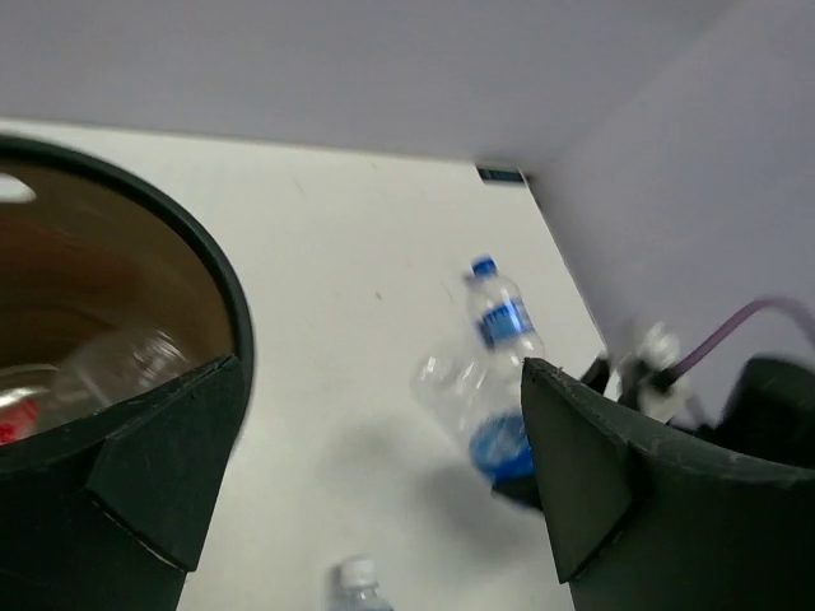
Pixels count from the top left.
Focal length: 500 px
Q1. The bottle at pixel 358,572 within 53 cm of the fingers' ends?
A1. Yes

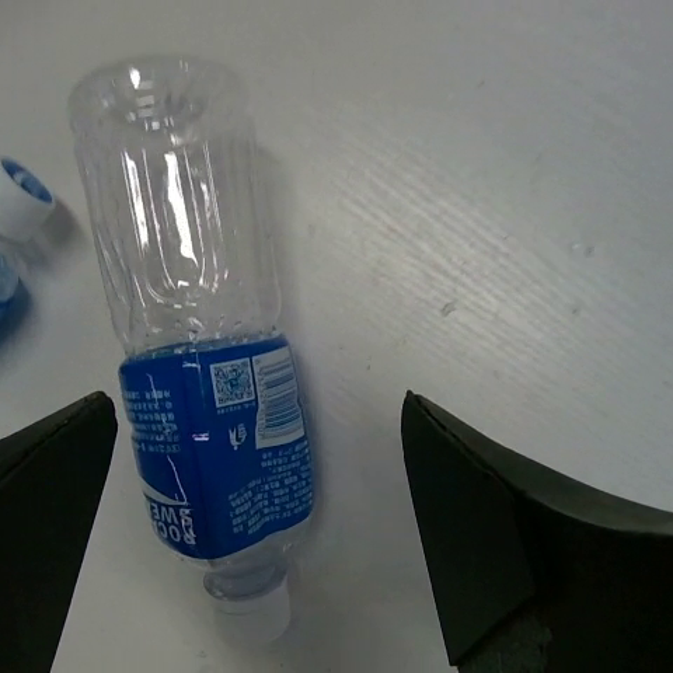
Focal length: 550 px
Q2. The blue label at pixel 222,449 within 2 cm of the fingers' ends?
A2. No

